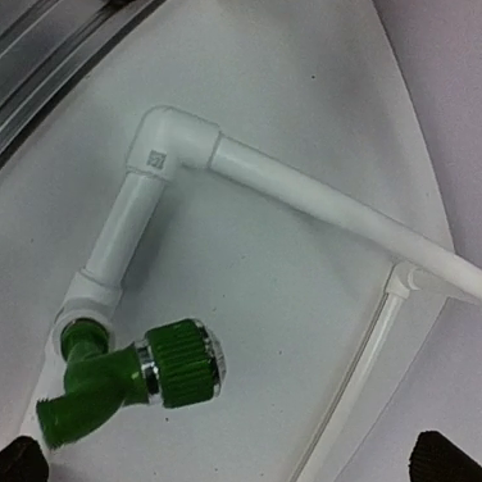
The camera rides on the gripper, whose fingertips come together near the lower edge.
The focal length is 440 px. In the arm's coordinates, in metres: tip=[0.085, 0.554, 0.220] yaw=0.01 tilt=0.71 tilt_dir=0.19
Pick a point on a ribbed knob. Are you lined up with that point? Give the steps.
Ribbed knob: at (185, 364)
Where the gripper would land if lowered straight down: (4, 232)
Gap right in the image ≈ 0.036 m
Gap up in the image ≈ -0.028 m
Image right, in the arm's axes = (cos(yaw), sin(yaw)) = (cos(0.01), sin(0.01)) = (1.000, 0.010)
Image up, in the arm's axes = (-sin(yaw), cos(yaw)) = (-0.010, 1.000)
Move = gap right * image right + gap up * image up = 0.036 * (1.000, 0.010) + (-0.028) * (-0.010, 1.000) = (0.036, -0.028) m
New position = tip + move = (0.085, 0.554) + (0.036, -0.028) = (0.121, 0.526) m
Distance to move = sqrt(0.036^2 + (-0.028)^2) = 0.046 m
Lined up (within 0.02 m)? 0.046 >= 0.02, so no
